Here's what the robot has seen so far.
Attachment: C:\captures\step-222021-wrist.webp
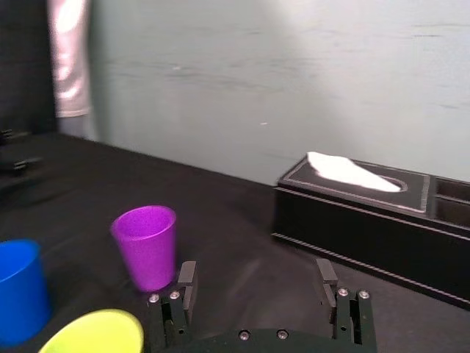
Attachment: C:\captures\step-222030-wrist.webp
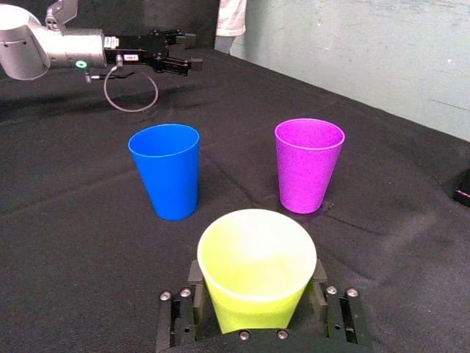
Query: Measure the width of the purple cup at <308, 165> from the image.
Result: 5.3 centimetres.
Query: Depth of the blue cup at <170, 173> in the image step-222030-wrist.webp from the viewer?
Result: 25.1 centimetres.
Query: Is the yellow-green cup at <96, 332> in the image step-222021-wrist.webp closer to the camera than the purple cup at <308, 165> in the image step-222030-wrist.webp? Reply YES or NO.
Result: YES.
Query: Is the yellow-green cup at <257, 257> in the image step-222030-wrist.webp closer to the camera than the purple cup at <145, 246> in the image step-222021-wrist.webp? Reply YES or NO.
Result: YES.
